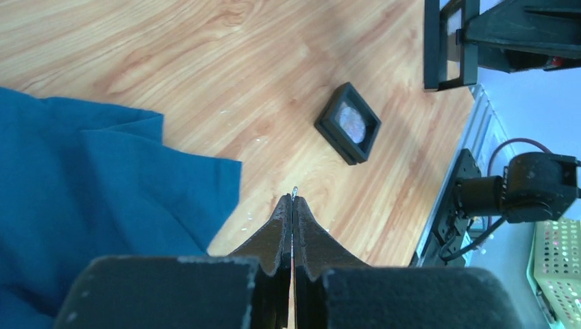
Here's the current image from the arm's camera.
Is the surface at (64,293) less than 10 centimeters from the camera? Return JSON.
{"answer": false}
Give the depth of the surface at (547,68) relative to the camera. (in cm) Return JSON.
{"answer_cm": 24.7}
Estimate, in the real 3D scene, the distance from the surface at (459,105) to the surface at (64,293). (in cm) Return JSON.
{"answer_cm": 62.9}
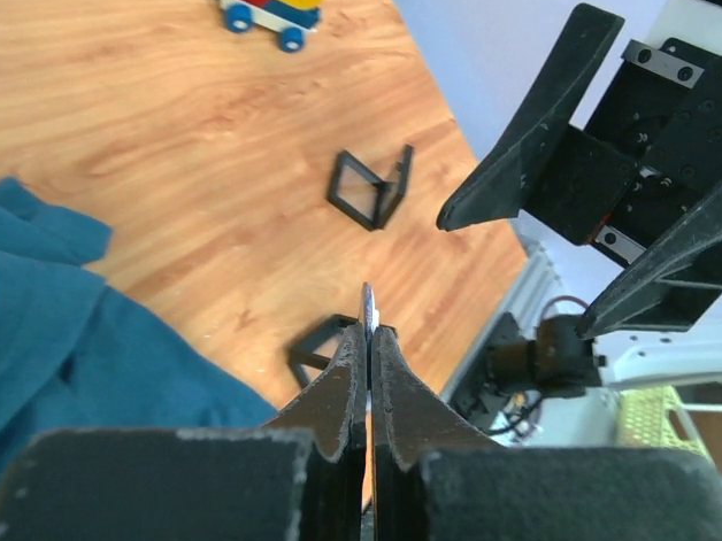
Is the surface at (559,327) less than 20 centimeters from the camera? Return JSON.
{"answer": false}
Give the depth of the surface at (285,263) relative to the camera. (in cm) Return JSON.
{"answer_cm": 46.5}
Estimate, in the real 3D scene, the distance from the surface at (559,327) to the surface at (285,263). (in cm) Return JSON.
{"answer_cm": 32.2}
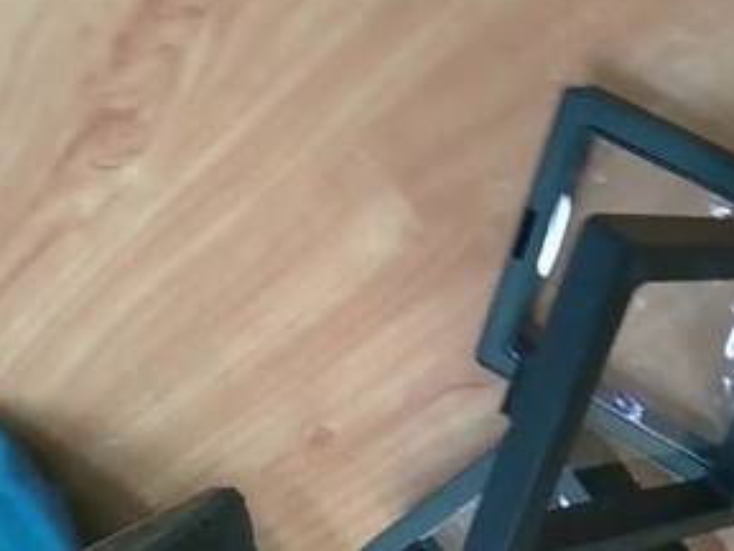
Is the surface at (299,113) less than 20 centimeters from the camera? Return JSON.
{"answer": false}
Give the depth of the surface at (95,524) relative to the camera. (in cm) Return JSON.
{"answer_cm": 37.1}
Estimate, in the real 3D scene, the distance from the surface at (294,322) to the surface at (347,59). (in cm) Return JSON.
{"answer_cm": 7.2}
